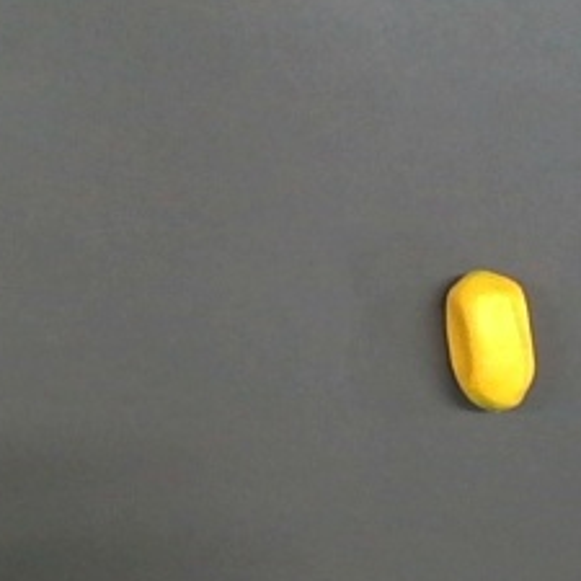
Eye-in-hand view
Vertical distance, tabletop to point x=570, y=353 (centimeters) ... 0.0
